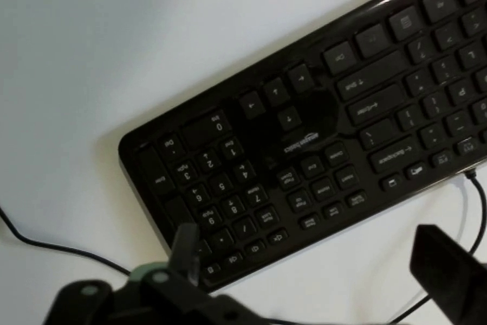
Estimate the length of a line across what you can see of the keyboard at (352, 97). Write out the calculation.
Actual size ≈ 13.6 cm
Endpoints: (320, 29), (402, 201)
Size in the image = √((402 − 320)² + (201 − 29)²) = 191 px
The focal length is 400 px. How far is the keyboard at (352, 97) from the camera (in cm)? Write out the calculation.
Distance from the camera = focal length × actual size ÷ size in the image = 400 × 13.6 ÷ 191 = 28.5 cm
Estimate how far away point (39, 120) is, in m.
0.298
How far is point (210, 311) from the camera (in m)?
0.092
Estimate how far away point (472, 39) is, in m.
0.269
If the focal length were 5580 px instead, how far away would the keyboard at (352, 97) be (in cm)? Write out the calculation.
Distance from the camera = focal length × actual size ÷ size in the image = 5580 × 13.6 ÷ 191 = 397.3 cm
